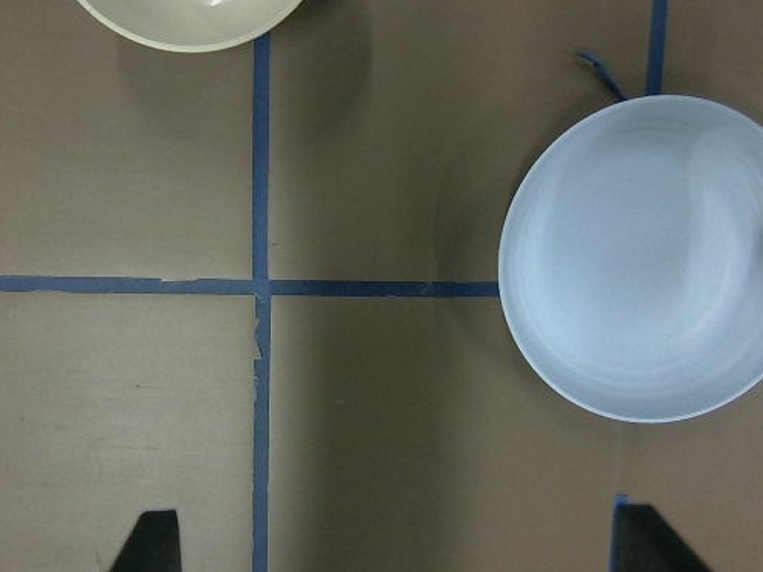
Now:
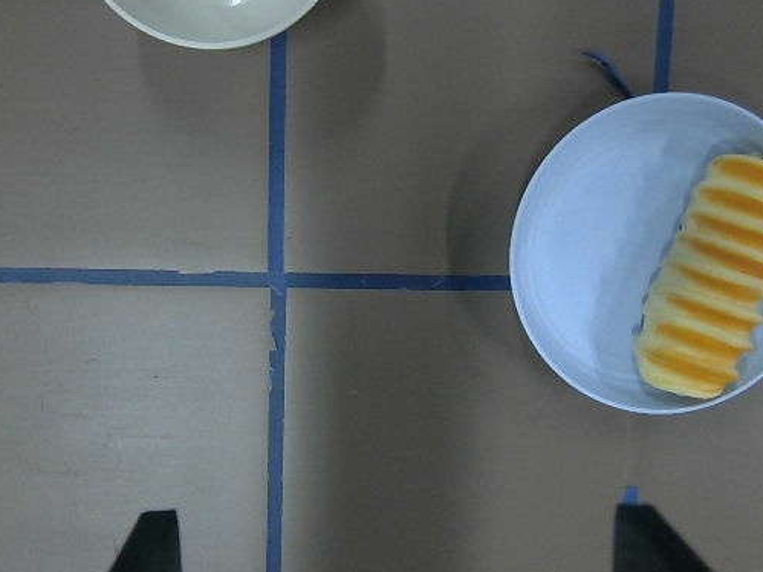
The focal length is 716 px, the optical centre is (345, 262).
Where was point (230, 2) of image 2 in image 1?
[210, 1]
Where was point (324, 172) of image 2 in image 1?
[309, 176]
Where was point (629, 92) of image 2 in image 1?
[621, 94]
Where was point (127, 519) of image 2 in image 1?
[111, 530]
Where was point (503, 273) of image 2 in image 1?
[492, 279]
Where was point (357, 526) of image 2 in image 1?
[344, 536]
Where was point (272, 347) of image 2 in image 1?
[257, 356]
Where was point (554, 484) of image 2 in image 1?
[544, 491]
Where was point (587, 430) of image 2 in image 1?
[578, 437]
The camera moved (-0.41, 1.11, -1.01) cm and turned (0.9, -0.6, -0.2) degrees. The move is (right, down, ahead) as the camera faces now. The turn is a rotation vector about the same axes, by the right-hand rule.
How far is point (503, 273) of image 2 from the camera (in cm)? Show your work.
Match in image 1: (492, 279)
Lens distortion: small
Corrected for the turn = (492, 279) rotated by (-0.9, 0.6, 0.2) degrees = (500, 291)
Shift in y = 291 - 273 = 18 px
Pixels from centre = 291 - 262 = 29 px
Depth = (focal length × move down - pixels from centre × move ahead) / shift = (716 × 1.11 - 29 × (-1.01)) / 18 = (794.76 - (-29.29)) / 18 = 824.05 / 18 = 45.8 cm
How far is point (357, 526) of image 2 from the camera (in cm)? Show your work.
Match in image 1: (344, 536)
Lens distortion: small
Corrected for the turn = (344, 536) rotated by (-0.9, 0.6, 0.2) degrees = (351, 549)
Shift in y = 549 - 526 = 23 px
Pixels from centre = 549 - 262 = 287 px
Depth = (focal length × move down - pixels from centre × move ahead) / shift = (716 × 1.11 - 287 × (-1.01)) / 23 = (794.76 - (-289.87)) / 23 = 1084.63 / 23 = 47.2 cm
